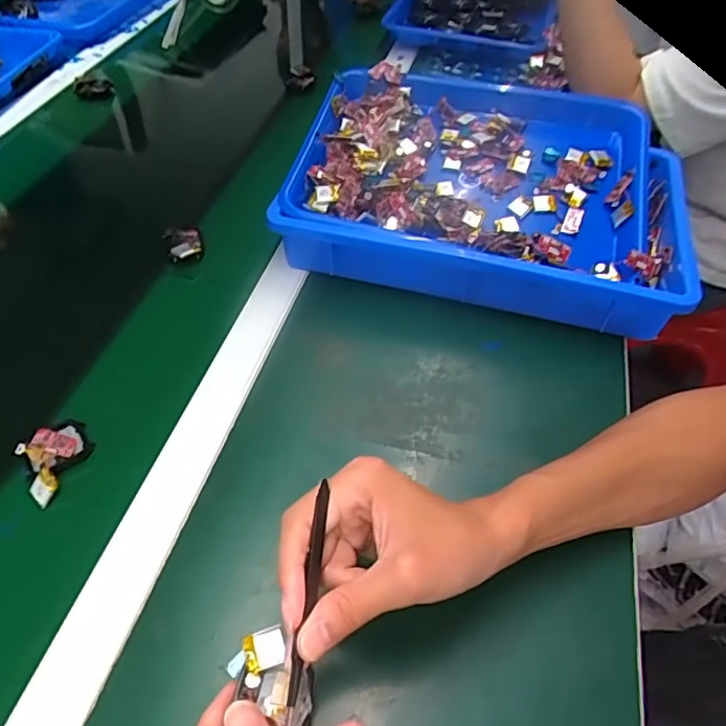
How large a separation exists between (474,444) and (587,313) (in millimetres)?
161

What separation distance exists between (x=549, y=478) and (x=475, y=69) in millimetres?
731

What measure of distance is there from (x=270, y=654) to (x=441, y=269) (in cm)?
33.8

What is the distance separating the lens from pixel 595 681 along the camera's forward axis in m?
0.34

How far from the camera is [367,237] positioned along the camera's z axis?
51.6 centimetres

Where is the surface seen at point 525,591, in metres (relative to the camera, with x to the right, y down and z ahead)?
(0.103, 0.145, 0.377)

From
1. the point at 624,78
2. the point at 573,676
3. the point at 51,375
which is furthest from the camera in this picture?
the point at 51,375

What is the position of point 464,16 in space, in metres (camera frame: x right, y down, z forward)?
(0.165, -0.560, 0.956)

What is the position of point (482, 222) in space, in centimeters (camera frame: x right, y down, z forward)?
(11.3, -13.3, 56.0)

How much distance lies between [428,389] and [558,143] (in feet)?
1.06

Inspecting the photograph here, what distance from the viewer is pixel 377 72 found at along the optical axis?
64.2cm

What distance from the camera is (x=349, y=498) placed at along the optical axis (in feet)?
1.01

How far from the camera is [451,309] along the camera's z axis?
0.55m

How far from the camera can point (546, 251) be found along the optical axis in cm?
52.5

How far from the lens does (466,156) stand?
0.61 metres

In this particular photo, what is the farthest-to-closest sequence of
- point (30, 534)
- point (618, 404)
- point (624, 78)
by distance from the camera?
1. point (624, 78)
2. point (618, 404)
3. point (30, 534)

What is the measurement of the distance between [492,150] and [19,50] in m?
0.71

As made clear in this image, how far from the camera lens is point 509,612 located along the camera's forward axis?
370mm

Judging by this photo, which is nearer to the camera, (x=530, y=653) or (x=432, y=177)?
(x=530, y=653)

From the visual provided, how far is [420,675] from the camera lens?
347mm

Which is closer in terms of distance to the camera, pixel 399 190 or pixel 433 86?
pixel 399 190

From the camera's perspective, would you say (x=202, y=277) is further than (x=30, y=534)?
Yes

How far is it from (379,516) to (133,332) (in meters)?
0.33
